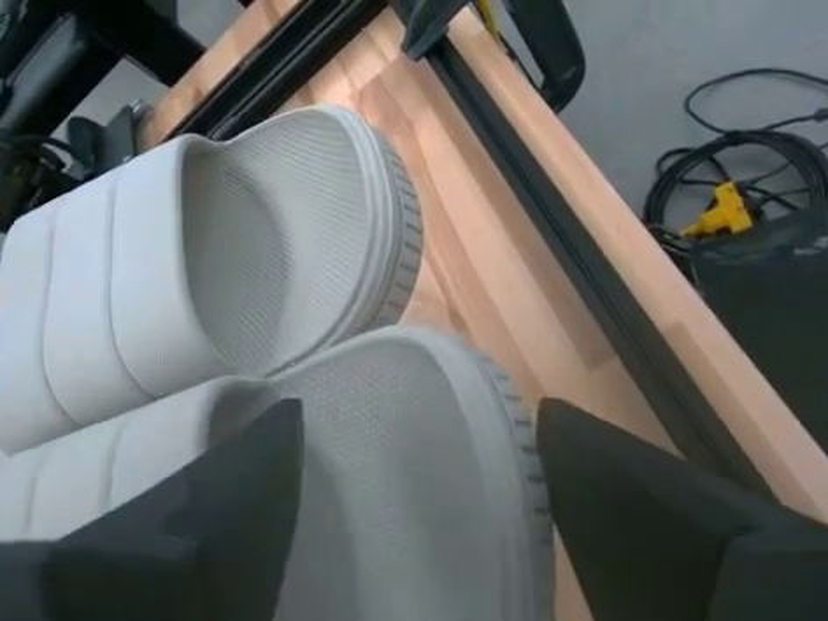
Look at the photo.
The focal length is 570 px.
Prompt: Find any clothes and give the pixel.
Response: I don't see any clothes in this image.

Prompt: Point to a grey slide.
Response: <397, 474>

